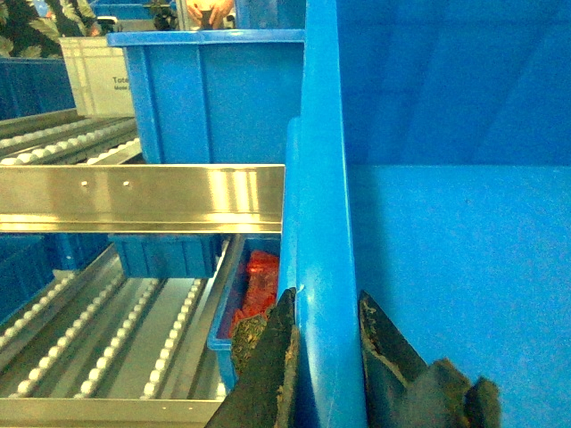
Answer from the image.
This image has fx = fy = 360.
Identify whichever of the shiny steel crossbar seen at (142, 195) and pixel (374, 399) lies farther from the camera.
shiny steel crossbar seen at (142, 195)
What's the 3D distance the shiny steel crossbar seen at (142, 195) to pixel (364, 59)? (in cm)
35.5
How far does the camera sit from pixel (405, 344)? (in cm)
7.5
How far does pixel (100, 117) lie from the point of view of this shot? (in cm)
107.5
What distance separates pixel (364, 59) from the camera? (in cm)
21.7
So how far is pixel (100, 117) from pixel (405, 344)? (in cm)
121.8
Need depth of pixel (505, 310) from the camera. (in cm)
24.4
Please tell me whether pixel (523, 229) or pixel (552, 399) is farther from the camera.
pixel (523, 229)
